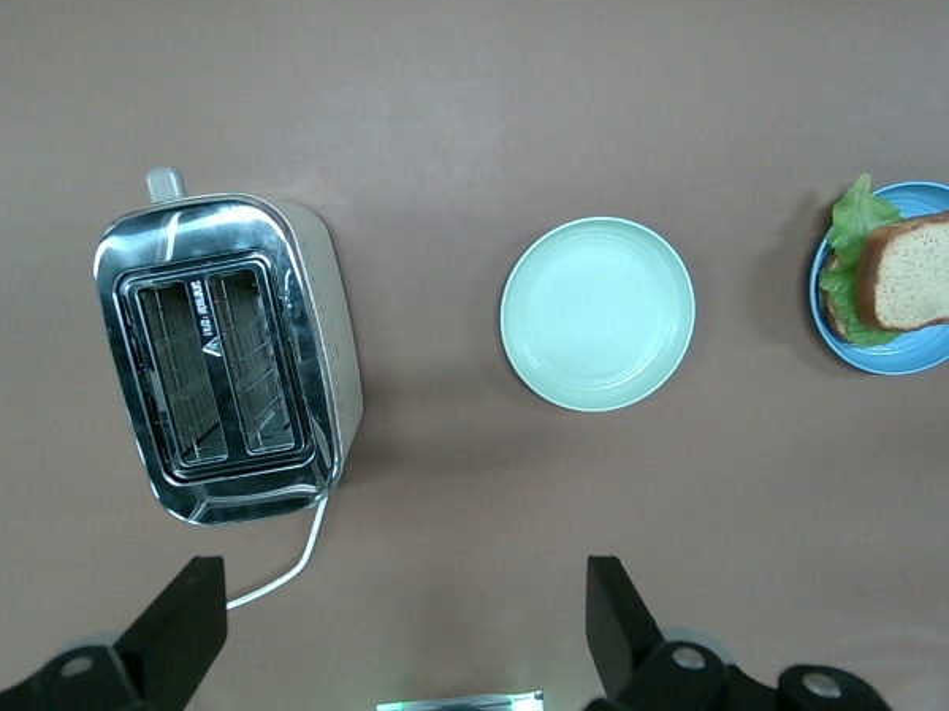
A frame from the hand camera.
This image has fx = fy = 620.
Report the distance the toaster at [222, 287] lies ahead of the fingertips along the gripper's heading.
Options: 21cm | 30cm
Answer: 30cm
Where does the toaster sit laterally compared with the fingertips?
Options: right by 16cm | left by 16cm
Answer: left by 16cm
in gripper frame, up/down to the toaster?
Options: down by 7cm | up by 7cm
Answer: up by 7cm
